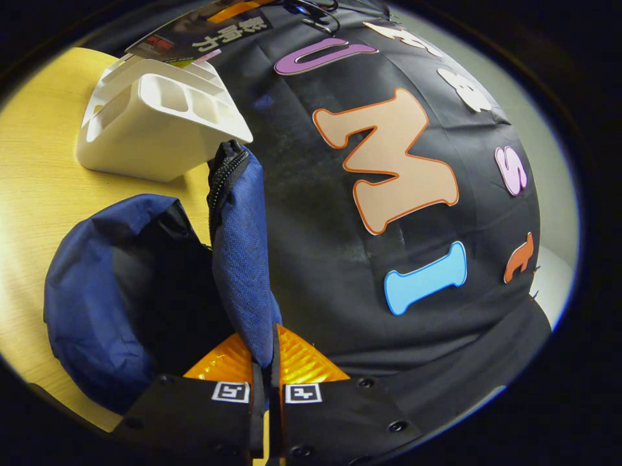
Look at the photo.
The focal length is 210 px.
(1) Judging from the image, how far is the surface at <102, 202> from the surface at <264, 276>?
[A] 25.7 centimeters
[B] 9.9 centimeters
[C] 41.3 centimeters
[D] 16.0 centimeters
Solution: [A]
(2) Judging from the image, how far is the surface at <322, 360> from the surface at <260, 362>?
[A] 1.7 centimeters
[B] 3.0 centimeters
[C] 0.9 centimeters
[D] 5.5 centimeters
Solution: [B]
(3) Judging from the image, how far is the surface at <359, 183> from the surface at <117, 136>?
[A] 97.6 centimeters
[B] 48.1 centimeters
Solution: [B]
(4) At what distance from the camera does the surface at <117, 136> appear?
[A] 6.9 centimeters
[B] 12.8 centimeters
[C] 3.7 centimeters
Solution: [B]
